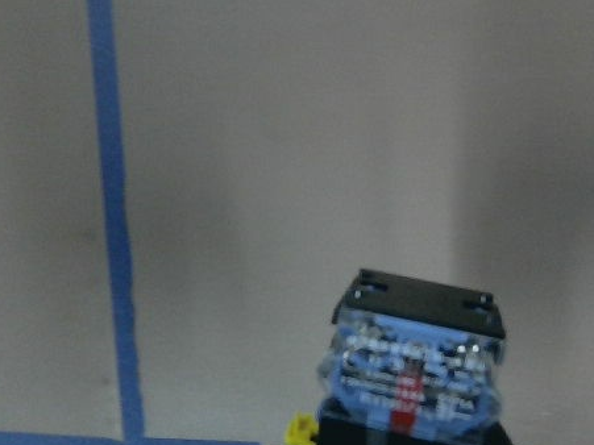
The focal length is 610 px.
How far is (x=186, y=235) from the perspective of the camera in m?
0.24

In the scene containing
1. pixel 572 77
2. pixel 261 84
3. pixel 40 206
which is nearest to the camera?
pixel 572 77

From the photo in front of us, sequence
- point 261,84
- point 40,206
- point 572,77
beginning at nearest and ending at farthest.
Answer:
point 572,77 < point 261,84 < point 40,206

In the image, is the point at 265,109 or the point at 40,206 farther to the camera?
the point at 40,206

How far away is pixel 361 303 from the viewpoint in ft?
0.46

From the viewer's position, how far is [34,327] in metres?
0.26

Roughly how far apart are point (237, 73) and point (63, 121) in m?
0.07

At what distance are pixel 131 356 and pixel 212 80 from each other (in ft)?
0.37

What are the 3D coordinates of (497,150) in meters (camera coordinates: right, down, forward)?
(0.070, -0.025, 0.210)

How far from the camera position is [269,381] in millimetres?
237

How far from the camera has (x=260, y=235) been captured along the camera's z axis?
0.23 metres

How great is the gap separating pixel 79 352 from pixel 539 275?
0.593 ft

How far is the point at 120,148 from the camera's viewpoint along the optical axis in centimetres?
23.9

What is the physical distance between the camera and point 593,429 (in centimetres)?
21.3

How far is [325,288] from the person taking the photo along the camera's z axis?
0.23 m

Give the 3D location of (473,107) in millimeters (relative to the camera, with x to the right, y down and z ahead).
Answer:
(61, -40, 210)

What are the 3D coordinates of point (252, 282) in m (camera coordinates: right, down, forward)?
(-0.017, 0.023, 0.234)

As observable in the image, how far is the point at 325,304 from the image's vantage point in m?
0.23

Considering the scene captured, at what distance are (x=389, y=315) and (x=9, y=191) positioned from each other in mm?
179

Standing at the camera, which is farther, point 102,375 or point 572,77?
point 102,375

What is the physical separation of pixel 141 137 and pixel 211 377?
9.6cm

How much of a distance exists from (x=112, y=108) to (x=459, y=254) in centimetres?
14.0
